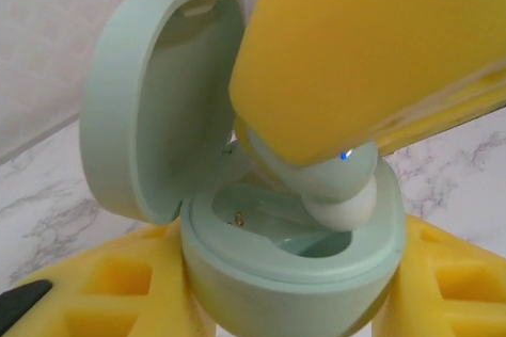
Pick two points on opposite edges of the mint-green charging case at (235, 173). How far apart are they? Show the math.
Actual size: about 5.9 cm
Endpoints: (105, 27), (366, 321)
Size in pixels = sqrt((366 - 105)^2 + (321 - 27)^2) = 393 px
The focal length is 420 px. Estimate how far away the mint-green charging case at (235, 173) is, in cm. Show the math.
Depth = focal length * actual size / size in pixels = 420 * 5.9 / 393 = 6.3 cm
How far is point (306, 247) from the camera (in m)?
0.066
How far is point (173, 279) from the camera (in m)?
0.062
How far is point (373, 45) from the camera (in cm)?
4.4
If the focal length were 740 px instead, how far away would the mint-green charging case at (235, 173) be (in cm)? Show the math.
Depth = focal length * actual size / size in pixels = 740 * 5.9 / 393 = 11.1 cm
